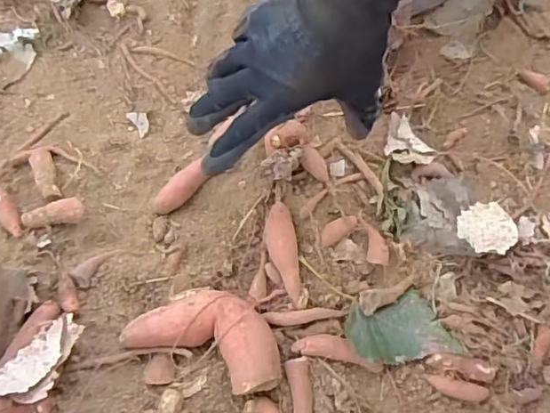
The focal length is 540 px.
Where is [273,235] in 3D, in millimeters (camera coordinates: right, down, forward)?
(-1, 23, 434)

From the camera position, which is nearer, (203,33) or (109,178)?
(109,178)

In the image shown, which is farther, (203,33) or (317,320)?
(203,33)

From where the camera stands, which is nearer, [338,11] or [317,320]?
[338,11]

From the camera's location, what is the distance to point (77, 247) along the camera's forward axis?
1.497 feet

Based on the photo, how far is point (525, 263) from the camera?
447 millimetres

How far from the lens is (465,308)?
0.425m

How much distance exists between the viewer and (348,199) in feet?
1.536

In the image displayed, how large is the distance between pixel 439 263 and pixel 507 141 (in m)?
0.144

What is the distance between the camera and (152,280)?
1.427 feet

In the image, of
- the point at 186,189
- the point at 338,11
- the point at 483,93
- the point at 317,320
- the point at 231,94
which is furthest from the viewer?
the point at 483,93

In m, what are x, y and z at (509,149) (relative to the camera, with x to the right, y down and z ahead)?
(0.211, -0.051, 0.494)

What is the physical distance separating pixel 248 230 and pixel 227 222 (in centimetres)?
2.0

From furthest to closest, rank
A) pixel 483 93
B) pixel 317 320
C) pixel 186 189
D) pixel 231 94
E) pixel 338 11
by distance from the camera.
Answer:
1. pixel 483 93
2. pixel 186 189
3. pixel 317 320
4. pixel 231 94
5. pixel 338 11

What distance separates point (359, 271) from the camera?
43.8 centimetres

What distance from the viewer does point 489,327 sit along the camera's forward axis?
0.422 metres

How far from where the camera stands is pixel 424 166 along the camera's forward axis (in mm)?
476

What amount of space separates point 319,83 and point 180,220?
0.184 m

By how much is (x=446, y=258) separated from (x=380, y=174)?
0.294 ft

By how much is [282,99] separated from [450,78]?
252mm

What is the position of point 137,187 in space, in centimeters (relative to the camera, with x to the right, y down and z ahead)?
(-12.5, -1.7, 48.9)

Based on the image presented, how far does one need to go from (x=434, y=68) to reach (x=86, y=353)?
1.356 ft

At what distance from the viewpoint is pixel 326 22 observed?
0.320m
